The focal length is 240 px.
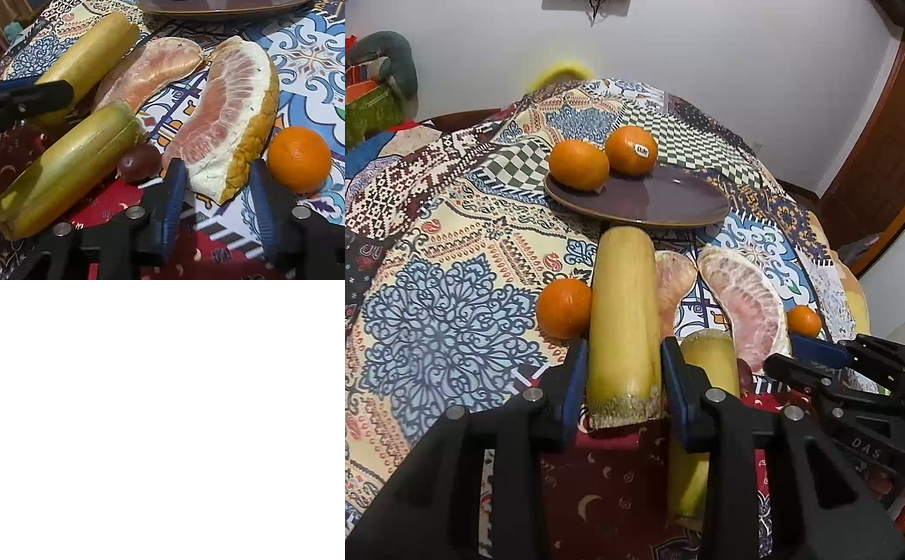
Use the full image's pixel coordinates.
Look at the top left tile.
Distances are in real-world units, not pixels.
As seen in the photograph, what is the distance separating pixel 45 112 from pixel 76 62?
0.142ft

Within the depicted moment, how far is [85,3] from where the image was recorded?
0.923 ft

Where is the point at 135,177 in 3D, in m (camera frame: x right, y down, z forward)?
(-0.021, 0.021, 0.135)

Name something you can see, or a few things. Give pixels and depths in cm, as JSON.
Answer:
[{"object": "peeled pomelo segment", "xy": [151, 71], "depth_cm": 18.0}, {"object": "loose orange", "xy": [300, 158], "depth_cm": 9.7}, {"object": "dark red grape", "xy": [139, 162], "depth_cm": 13.5}, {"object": "patchwork cloth", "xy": [341, 67], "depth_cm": 13.7}]

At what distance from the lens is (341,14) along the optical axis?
0.542ft

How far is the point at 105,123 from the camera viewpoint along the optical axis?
5.29 inches

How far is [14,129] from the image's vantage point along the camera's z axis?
0.640 ft

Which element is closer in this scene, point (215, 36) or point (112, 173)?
point (112, 173)

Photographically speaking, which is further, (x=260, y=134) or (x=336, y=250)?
(x=260, y=134)

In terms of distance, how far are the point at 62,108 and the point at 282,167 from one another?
0.131 m

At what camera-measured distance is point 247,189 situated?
12.0 cm

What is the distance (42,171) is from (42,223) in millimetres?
30

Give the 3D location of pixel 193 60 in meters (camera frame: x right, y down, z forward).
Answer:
(0.015, -0.059, 0.176)

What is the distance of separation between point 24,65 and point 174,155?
0.734ft

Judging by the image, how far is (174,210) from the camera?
0.289 ft

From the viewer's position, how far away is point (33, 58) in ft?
0.793

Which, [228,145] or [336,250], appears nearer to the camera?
[336,250]

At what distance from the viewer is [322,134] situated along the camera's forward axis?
0.120m
